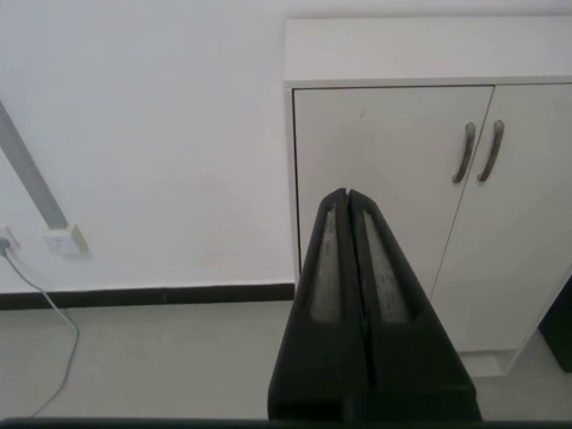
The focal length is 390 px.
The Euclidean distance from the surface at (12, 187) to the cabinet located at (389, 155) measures 80.2cm.
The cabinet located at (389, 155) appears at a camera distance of 48.9cm.
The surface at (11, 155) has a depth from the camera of 79.9cm.
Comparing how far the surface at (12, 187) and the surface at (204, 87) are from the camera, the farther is the surface at (12, 187).
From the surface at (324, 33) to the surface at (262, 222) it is 46.7cm.
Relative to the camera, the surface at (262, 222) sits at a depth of 92.4cm.
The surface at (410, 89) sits 43.4cm from the camera.
